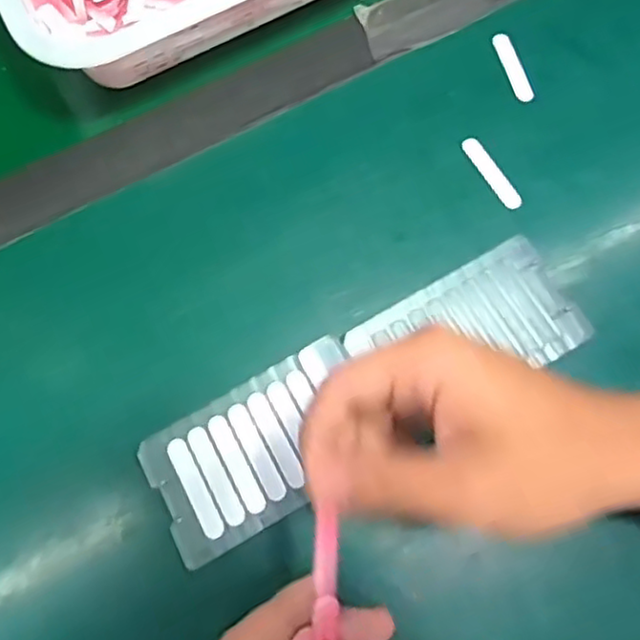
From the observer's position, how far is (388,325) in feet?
1.235

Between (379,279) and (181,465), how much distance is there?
0.154 metres

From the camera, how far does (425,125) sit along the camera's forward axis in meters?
0.413

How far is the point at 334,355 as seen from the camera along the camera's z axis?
0.374 m

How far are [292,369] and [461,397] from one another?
128mm

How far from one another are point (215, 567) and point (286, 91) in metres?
0.288

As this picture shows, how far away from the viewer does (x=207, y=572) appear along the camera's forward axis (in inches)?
13.77

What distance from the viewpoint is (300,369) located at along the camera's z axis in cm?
37.1

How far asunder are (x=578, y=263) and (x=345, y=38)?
0.207 metres

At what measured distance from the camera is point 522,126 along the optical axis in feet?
1.364

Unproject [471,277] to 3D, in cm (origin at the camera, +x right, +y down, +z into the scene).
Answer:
(8.3, -2.8, 38.2)

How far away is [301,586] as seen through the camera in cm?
28.7

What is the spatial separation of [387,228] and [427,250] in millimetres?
28

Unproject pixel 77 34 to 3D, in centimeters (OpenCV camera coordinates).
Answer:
(-14.7, -17.3, 36.2)

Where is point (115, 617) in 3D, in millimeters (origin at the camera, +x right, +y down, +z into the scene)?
(-102, 140, 347)

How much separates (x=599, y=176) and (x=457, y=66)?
11.2 cm

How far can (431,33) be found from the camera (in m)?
0.428

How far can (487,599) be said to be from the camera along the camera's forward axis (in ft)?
1.223
